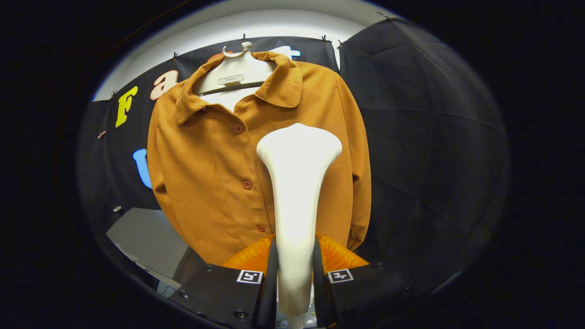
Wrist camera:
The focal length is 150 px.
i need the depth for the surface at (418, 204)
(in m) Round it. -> 0.44m.
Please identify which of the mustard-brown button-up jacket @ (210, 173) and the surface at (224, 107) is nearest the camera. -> The surface at (224, 107) is closer.
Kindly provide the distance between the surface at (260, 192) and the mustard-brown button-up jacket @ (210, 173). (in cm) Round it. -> Roughly 9cm.
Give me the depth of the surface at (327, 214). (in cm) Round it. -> Roughly 26cm from the viewpoint.
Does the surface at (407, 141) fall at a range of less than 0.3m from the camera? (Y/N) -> N
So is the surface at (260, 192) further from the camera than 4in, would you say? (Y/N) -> Y
